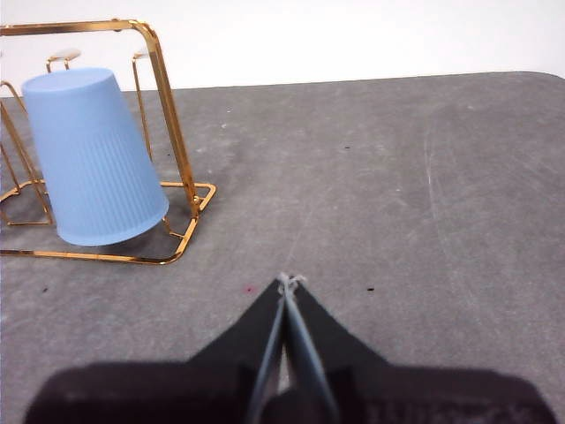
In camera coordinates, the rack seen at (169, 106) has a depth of 12.2 inches.
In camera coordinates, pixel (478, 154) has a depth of 17.8 inches.
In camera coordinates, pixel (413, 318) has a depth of 10.4 inches.
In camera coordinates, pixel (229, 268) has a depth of 12.5 inches.
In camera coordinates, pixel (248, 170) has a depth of 17.8 inches.
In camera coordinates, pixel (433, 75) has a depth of 28.0 inches.
